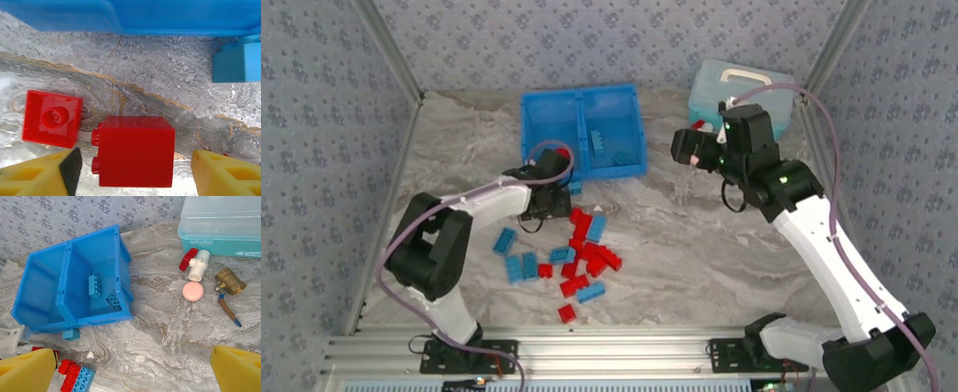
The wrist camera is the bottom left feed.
Question: Judging by the image, how wide do you think the pink disc @ (192,291) is? (Unit: inches) Roughly is fine.
Answer: 2 inches

Question: Which of these two is further from the camera: the pale lidded case @ (220,224), the red handle @ (188,259)?
Answer: the red handle

